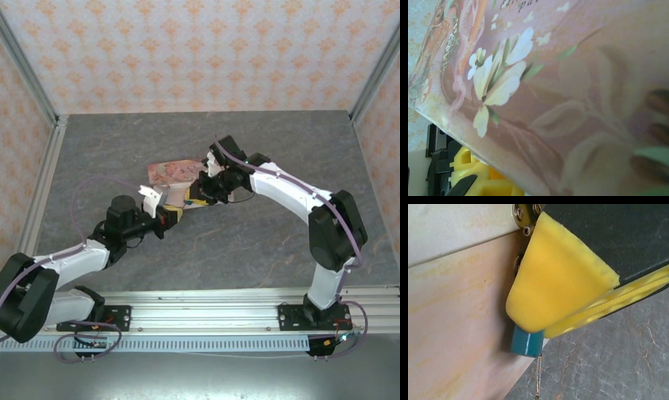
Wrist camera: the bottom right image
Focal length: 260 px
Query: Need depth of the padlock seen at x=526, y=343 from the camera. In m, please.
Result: 0.095m
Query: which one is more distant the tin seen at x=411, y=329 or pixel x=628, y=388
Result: pixel x=628, y=388
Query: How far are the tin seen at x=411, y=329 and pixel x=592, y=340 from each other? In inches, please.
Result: 11.0in
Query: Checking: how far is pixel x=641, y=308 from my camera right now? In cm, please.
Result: 43.3cm
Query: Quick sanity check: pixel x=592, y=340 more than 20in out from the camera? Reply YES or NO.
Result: NO
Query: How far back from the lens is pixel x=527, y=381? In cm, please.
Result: 24.5cm
